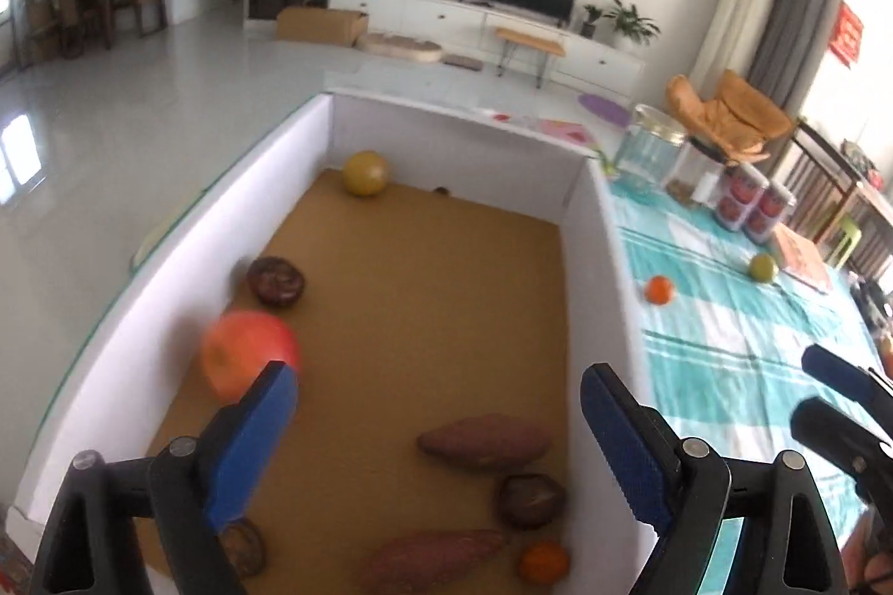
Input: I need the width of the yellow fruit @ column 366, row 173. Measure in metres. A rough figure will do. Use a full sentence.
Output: A gripper closing on the yellow fruit @ column 366, row 173 needs an opening of about 0.05 metres.
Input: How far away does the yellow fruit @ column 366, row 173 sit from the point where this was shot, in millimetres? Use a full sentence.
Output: The distance from the camera to the yellow fruit @ column 366, row 173 is 392 millimetres.
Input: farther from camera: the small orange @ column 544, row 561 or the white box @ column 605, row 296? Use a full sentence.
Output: Comparing the small orange @ column 544, row 561 with the white box @ column 605, row 296, the object at greater depth is the white box.
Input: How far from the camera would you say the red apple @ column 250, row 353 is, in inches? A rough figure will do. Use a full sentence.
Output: The estimated depth of the red apple @ column 250, row 353 from the camera is 8 inches.
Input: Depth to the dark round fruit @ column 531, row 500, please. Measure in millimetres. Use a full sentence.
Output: The range from the camera to the dark round fruit @ column 531, row 500 is 204 millimetres.
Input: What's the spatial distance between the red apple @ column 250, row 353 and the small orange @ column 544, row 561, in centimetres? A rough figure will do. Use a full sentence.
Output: A string stretched from the red apple @ column 250, row 353 to the small orange @ column 544, row 561 would measure 22 centimetres.
